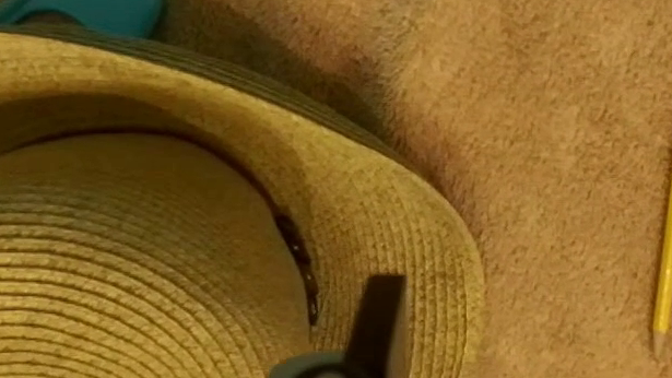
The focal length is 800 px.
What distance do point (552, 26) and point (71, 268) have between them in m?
0.191

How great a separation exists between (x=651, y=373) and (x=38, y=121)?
0.921 feet

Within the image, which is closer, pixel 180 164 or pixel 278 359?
pixel 278 359

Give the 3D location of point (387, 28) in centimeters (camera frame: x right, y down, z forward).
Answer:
(2.1, -6.3, 32.0)

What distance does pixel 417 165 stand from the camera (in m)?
0.337

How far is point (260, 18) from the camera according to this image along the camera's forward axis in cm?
33.1

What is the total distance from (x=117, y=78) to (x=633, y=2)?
19.5cm

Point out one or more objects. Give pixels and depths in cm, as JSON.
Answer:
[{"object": "straw hat", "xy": [25, 315], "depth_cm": 25.3}]

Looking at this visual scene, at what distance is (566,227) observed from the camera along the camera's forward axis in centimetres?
33.5

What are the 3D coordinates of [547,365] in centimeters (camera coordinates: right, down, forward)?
(9.8, 8.2, 36.0)

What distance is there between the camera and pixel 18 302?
0.827ft

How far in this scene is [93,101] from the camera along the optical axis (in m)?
0.333

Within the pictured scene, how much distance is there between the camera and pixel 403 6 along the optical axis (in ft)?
1.031

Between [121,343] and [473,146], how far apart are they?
0.513 ft

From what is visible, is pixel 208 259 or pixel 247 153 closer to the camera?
pixel 208 259

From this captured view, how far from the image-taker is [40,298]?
9.94 inches

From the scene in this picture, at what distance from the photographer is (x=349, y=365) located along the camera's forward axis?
12.1cm
